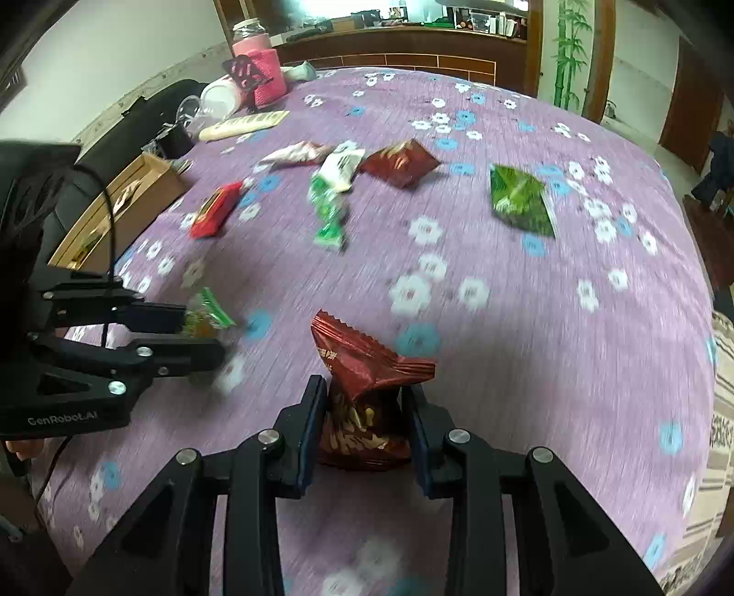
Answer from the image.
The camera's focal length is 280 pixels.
Point (581, 361) is less than 20 cm from camera, true? Return JSON.
=> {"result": true}
What's the camera's distance to point (601, 260) (cm)? Return JSON.
=> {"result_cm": 14.2}
What is the distance between the camera and point (331, 442) (cm)? Return JSON.
=> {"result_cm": 9.8}
Distance from camera to point (318, 497): does it exceed 4 cm? Return JSON.
=> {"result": true}
Check which of point (179, 133) and point (520, 438) is farther from the camera. Return JSON.
=> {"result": "point (179, 133)"}
Let me know the depth of point (503, 191). (in cm) Return JSON.
=> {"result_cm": 15.3}
How much is the distance from point (520, 438) to point (581, 361) (cm)? Return JSON.
=> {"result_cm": 5.5}
